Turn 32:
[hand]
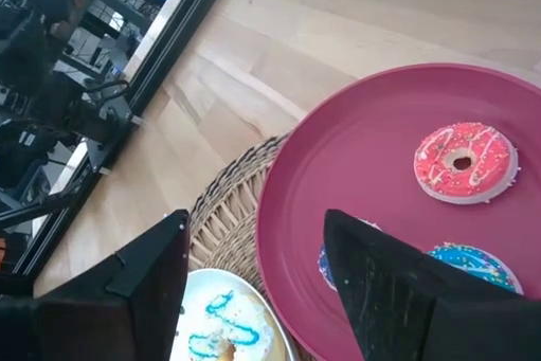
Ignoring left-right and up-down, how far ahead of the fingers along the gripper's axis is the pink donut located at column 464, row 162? Around 9.0cm
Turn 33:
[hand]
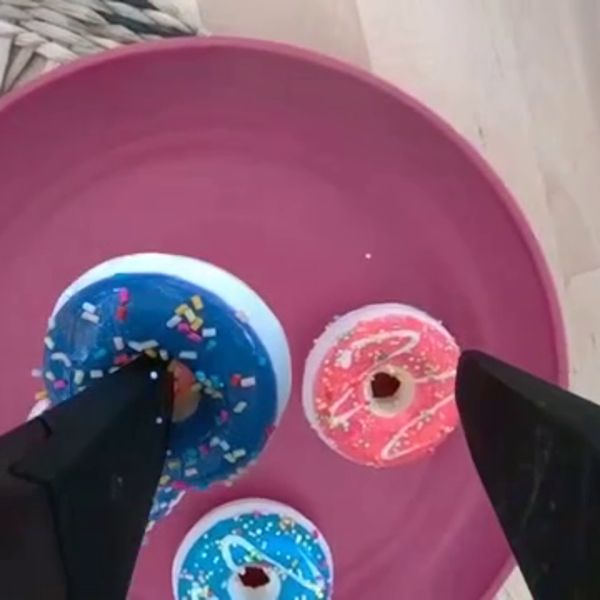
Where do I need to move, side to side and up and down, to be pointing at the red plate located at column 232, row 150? Left 2.1cm, then up 4.1cm
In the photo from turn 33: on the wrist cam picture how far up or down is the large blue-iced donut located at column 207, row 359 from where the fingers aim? Up 1.1cm
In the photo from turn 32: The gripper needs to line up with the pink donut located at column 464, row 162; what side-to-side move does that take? Right 12.3cm
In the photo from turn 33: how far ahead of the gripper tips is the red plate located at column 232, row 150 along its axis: Around 6.5cm
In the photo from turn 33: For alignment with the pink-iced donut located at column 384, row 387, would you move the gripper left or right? Right
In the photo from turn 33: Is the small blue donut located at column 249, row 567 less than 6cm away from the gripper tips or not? Nope
